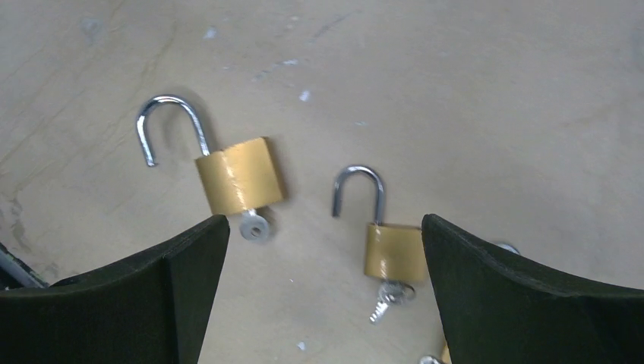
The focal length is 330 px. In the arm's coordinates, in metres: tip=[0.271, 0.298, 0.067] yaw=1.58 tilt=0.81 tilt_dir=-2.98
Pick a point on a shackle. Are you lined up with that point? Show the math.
Shackle: pixel (356, 168)
Going straight down, the gripper lands at: (339, 203)
Error right in the picture ~ 0.010 m
Error up in the picture ~ 0.021 m
Picture right, in the arm's axes = (cos(yaw), sin(yaw)) = (cos(1.58), sin(1.58)) = (-0.009, 1.000)
Picture up, in the arm's axes = (-sin(yaw), cos(yaw)) = (-1.000, -0.009)
Move = error right * picture right + error up * picture up = 0.010 * (-0.009, 1.000) + 0.021 * (-1.000, -0.009) = (-0.021, 0.010) m
Target = tip + move = (0.271, 0.298) + (-0.021, 0.010) = (0.250, 0.308) m
Length of the move = sqrt((-0.021)**2 + 0.010**2) = 0.023 m
Lined up (within 0.02 m)? 0.023 >= 0.02, so no
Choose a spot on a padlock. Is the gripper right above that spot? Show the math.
Padlock: pixel (242, 183)
Going straight down, the gripper lands at: (339, 203)
Error right in the picture ~ -0.056 m
Error up in the picture ~ 0.013 m
Picture right, in the arm's axes = (cos(yaw), sin(yaw)) = (cos(1.58), sin(1.58)) = (-0.009, 1.000)
Picture up, in the arm's axes = (-sin(yaw), cos(yaw)) = (-1.000, -0.009)
Move = error right * picture right + error up * picture up = -0.056 * (-0.009, 1.000) + 0.013 * (-1.000, -0.009) = (-0.012, -0.056) m
Target = tip + move = (0.271, 0.298) + (-0.012, -0.056) = (0.259, 0.242) m
Length of the move = sqrt((-0.012)**2 + (-0.056)**2) = 0.057 m
Lined up (within 0.02 m)? 0.057 >= 0.02, so no
